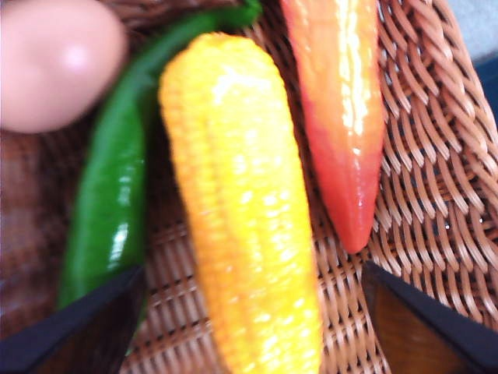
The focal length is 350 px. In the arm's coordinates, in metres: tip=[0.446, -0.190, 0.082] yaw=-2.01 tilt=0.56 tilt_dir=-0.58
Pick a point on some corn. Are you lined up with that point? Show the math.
Corn: at (223, 99)
Going straight down, the gripper lands at: (257, 272)
Gap right in the image: about -0.012 m
Gap up in the image: about 0.057 m
Image right, in the arm's axes = (cos(yaw), sin(yaw)) = (cos(-2.01), sin(-2.01)) = (-0.425, -0.905)
Image up, in the arm's axes = (-sin(yaw), cos(yaw)) = (0.905, -0.425)
Move = gap right * image right + gap up * image up = -0.012 * (-0.425, -0.905) + 0.057 * (0.905, -0.425) = (0.057, -0.013) m
Target = tip + move = (0.446, -0.190) + (0.057, -0.013) = (0.503, -0.203) m
Length of the move = sqrt(0.057^2 + (-0.013)^2) = 0.058 m
Lined up (within 0.02 m)? 0.058 >= 0.02, so no
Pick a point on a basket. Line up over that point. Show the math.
Basket: at (434, 238)
Going straight down, the gripper lands at: (257, 272)
Gap right in the image: about 0.074 m
Gap up in the image: about 0.013 m
Image right, in the arm's axes = (cos(yaw), sin(yaw)) = (cos(-2.01), sin(-2.01)) = (-0.425, -0.905)
Image up, in the arm's axes = (-sin(yaw), cos(yaw)) = (0.905, -0.425)
Move = gap right * image right + gap up * image up = 0.074 * (-0.425, -0.905) + 0.013 * (0.905, -0.425) = (-0.020, -0.072) m
Target = tip + move = (0.446, -0.190) + (-0.020, -0.072) = (0.426, -0.262) m
Length of the move = sqrt((-0.020)^2 + (-0.072)^2) = 0.075 m
Lined up before the move (within 0.02 m)? 0.075 >= 0.02, so no
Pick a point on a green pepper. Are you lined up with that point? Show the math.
Green pepper: at (106, 245)
Going straight down, the gripper lands at: (257, 272)
Gap right in the image: about -0.053 m
Gap up in the image: about 0.009 m
Image right, in the arm's axes = (cos(yaw), sin(yaw)) = (cos(-2.01), sin(-2.01)) = (-0.425, -0.905)
Image up, in the arm's axes = (-sin(yaw), cos(yaw)) = (0.905, -0.425)
Move = gap right * image right + gap up * image up = -0.053 * (-0.425, -0.905) + 0.009 * (0.905, -0.425) = (0.031, 0.044) m
Target = tip + move = (0.446, -0.190) + (0.031, 0.044) = (0.477, -0.146) m
Length of the move = sqrt(0.031^2 + 0.044^2) = 0.054 m
Lined up (within 0.02 m)? 0.054 >= 0.02, so no
